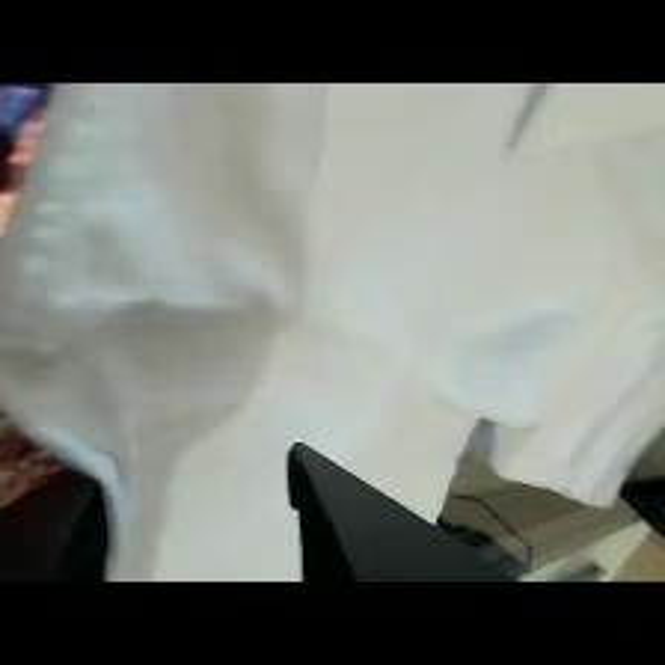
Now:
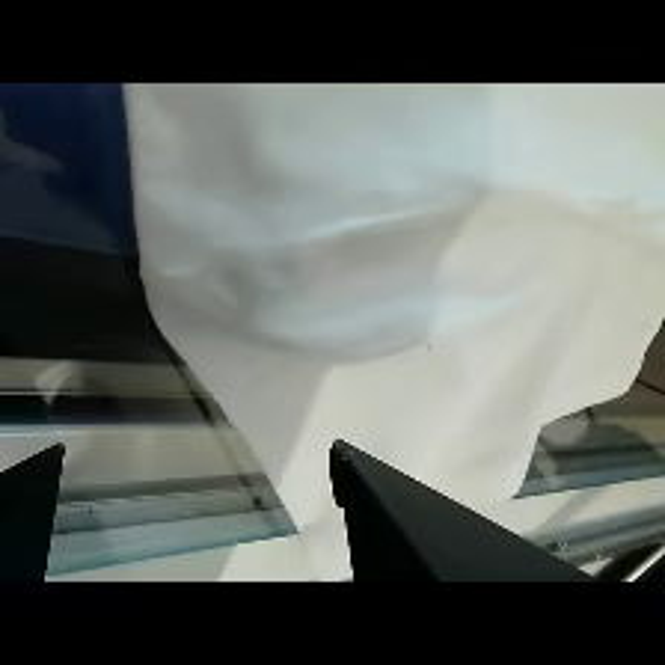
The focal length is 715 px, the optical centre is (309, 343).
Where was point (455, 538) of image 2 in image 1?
on the gripper
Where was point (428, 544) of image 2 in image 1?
on the gripper
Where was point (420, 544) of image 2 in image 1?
on the gripper
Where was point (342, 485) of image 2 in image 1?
on the gripper
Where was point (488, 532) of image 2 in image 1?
on the gripper
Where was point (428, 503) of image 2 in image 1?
on the gripper
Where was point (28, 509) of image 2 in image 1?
on the gripper
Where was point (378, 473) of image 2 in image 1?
on the gripper
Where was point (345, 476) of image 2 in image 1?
on the gripper
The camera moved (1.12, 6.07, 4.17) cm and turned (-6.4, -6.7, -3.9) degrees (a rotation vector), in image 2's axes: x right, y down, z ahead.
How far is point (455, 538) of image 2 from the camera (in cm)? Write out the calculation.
In image 1: it moves with the camera, so can't triangulate
Depth ≈ 11.3 cm
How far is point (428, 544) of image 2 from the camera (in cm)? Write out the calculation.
In image 1: it moves with the camera, so can't triangulate
Depth ≈ 11.4 cm
